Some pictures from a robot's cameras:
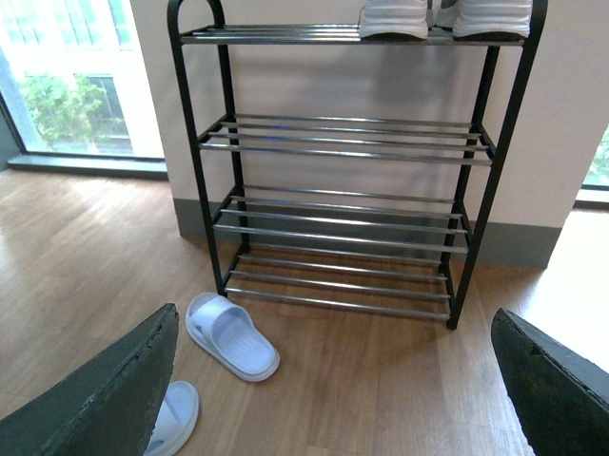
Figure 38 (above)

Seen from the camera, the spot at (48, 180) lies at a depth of one hundred thirty-nine centimetres.
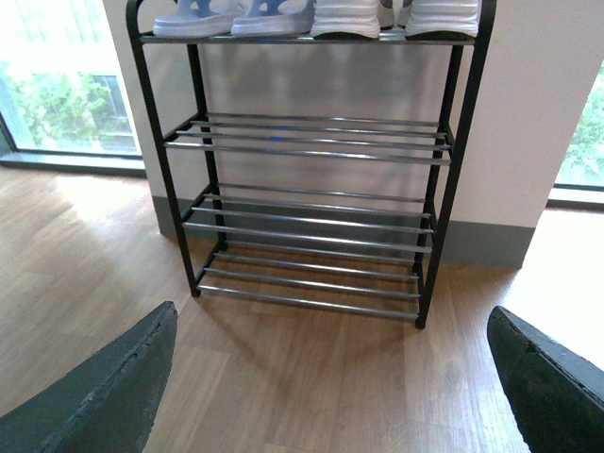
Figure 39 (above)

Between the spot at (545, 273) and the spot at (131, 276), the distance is one hundred two centimetres.
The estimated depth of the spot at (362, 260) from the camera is ninety-five centimetres.
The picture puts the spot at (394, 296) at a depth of eighty-five centimetres.
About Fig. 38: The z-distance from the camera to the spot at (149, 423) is eight centimetres.
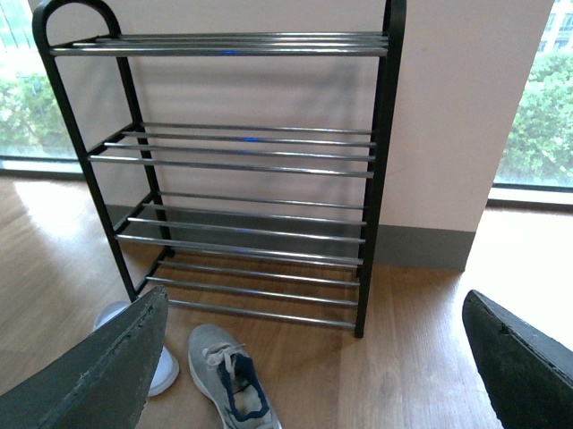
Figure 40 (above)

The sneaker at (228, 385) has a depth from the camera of sixty centimetres.
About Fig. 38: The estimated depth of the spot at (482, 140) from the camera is sixty-two centimetres.
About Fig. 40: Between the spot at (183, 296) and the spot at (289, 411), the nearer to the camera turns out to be the spot at (289, 411).
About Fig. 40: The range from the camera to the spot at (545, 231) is one hundred three centimetres.
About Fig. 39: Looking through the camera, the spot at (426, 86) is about seventy-two centimetres away.
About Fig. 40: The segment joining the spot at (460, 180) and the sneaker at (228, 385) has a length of fifty-nine centimetres.
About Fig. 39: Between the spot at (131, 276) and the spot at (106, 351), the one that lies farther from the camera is the spot at (131, 276).
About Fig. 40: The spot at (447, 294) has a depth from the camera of eighty-two centimetres.
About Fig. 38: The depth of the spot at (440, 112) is seventy-two centimetres.
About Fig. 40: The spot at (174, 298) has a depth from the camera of eighty-one centimetres.
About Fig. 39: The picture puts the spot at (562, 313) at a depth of seventy-nine centimetres.
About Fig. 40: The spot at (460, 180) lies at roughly seventy-three centimetres from the camera.
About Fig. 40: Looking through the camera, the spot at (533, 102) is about one hundred three centimetres away.
